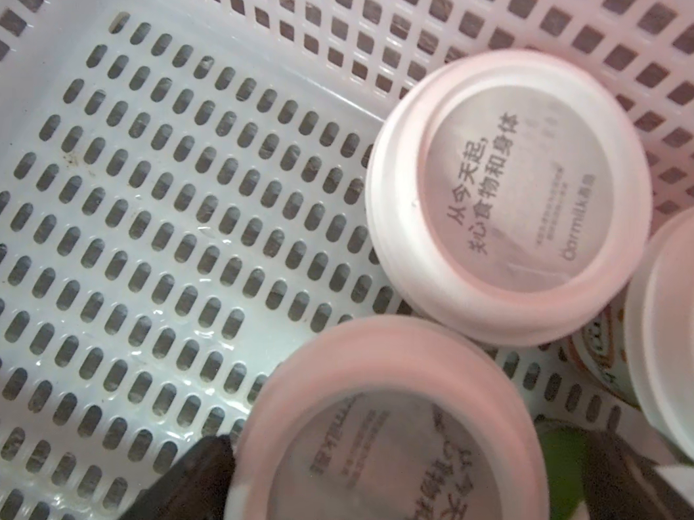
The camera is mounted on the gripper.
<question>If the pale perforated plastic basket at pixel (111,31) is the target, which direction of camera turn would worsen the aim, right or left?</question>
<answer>Right.</answer>
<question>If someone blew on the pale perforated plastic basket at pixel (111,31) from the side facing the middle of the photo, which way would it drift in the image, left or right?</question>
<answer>Left.</answer>
